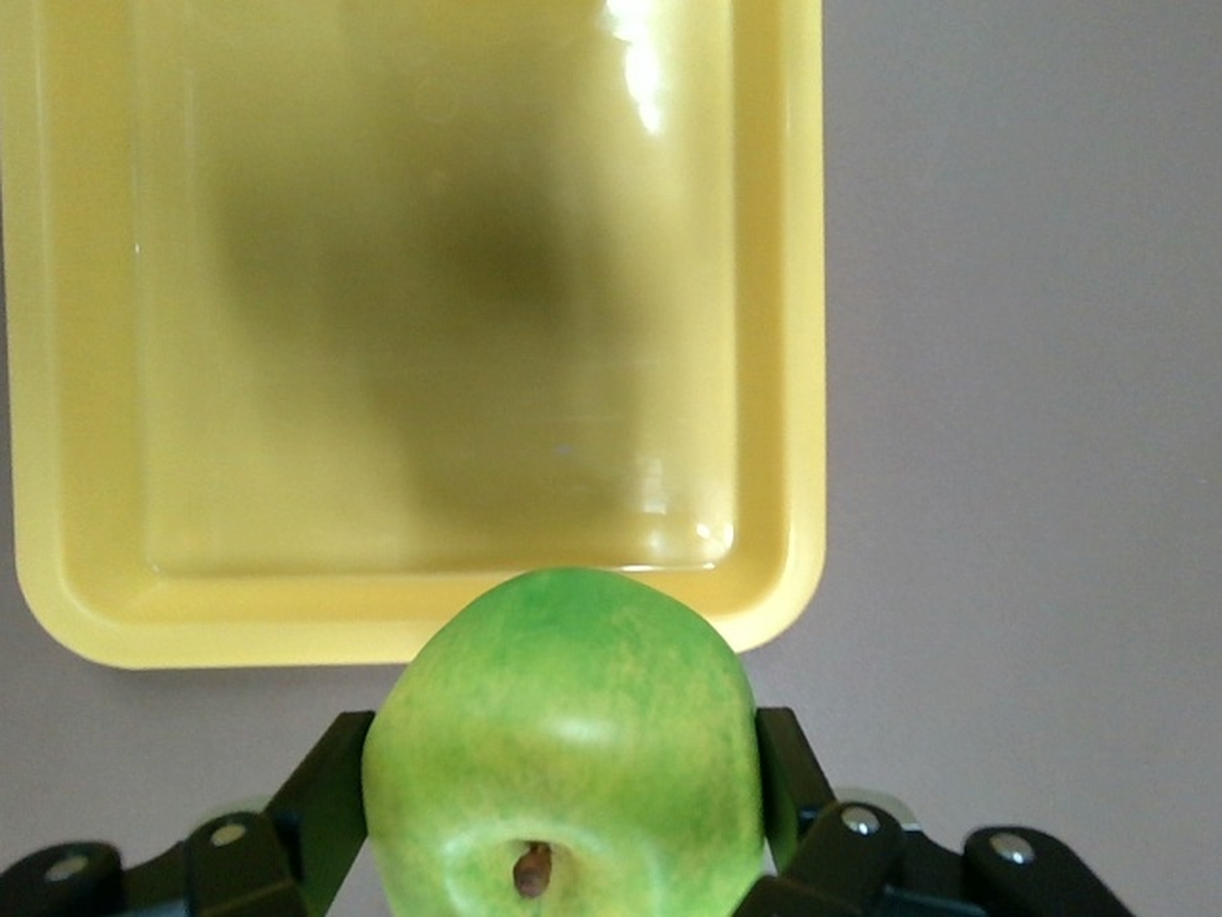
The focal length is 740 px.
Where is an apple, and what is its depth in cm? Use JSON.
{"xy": [562, 765], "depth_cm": 11.9}
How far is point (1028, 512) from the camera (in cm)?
27.7
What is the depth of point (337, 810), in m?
0.13
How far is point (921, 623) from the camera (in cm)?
27.6
